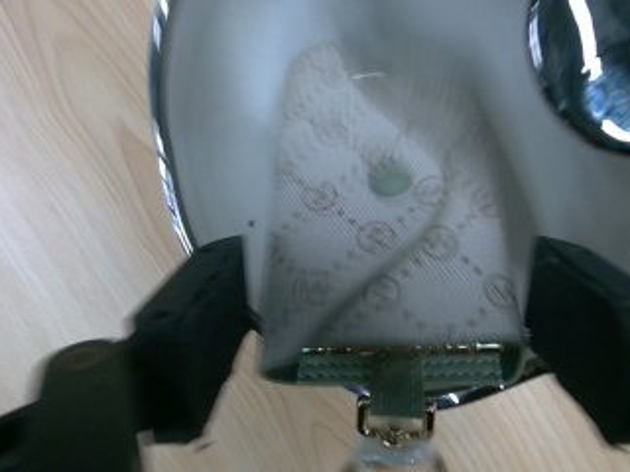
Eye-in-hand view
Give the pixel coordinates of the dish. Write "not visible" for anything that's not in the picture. [615, 67]
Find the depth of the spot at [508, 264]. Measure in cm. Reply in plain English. The camera is 8.6 centimetres from the spot at [508, 264].
